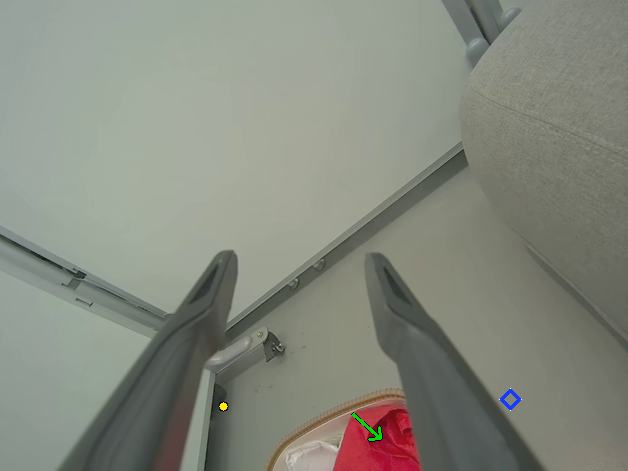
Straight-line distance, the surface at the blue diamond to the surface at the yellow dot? In the real scene, the surface at the blue diamond and the surface at the yellow dot are separated by 71.1 centimeters, point to point.
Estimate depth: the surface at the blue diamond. The distance between the lens and the surface at the blue diamond is 45.0 centimeters.
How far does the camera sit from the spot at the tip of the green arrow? The distance between the lens and the spot at the tip of the green arrow is 38.0 centimeters.
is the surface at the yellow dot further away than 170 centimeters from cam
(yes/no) No
